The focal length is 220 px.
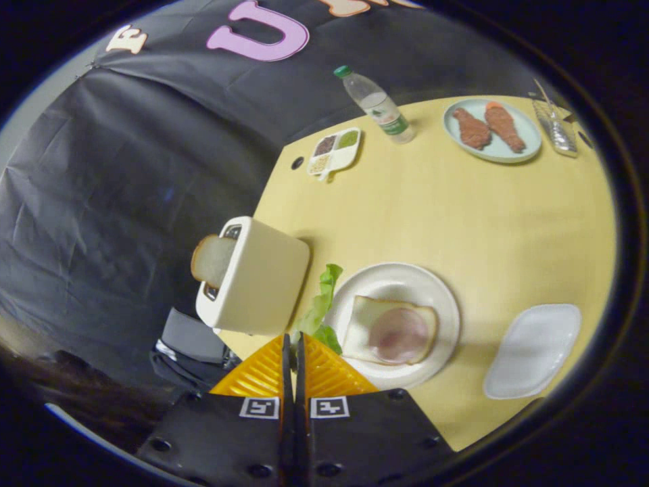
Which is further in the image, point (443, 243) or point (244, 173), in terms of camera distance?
point (244, 173)

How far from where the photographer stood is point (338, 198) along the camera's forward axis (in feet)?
1.574

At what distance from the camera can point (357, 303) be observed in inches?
12.79

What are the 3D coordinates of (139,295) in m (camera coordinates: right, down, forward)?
(-0.735, 0.233, 0.638)

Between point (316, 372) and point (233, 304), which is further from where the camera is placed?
point (233, 304)

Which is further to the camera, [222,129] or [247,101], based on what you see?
[222,129]

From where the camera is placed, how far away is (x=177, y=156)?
2.127 feet

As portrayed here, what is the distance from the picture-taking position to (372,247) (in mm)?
376

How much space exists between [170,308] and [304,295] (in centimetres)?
69.5

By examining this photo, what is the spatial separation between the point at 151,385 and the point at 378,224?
1354 mm

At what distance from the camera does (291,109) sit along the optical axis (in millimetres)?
653

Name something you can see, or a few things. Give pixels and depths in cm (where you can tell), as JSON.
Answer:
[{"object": "cream toaster", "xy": [259, 277], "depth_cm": 35.8}, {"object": "ruffled green lettuce leaf", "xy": [322, 304]}, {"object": "round white plate", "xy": [435, 291], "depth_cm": 26.1}, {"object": "pale yellow wooden table", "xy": [468, 216], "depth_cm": 28.1}, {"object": "ham-topped bread slice", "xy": [364, 318], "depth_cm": 30.7}]

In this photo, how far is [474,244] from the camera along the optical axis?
26.3cm

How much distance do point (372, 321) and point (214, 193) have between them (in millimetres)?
780

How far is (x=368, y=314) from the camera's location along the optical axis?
11.96 inches

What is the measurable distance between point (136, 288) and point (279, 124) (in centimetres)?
93.7

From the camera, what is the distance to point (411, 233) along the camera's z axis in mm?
338

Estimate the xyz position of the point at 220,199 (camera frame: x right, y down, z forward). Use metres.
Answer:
(-0.406, -0.207, 0.796)
